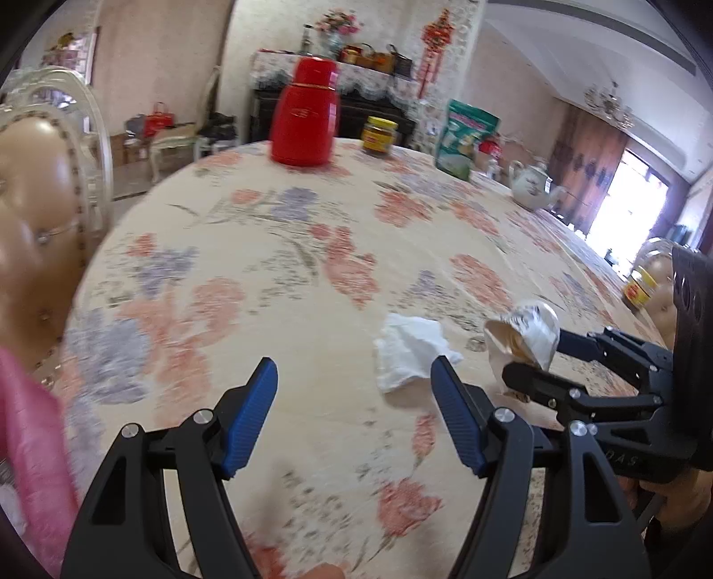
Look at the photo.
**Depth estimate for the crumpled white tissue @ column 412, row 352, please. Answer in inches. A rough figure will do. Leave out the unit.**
7

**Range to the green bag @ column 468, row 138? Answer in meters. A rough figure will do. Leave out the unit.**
0.68

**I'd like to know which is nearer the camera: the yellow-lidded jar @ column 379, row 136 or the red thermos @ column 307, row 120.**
red thermos

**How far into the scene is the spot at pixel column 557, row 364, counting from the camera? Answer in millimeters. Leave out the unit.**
245

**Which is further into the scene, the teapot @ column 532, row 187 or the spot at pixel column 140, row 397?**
teapot @ column 532, row 187

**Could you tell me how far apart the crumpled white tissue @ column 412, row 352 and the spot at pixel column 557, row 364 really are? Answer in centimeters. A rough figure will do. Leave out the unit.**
21

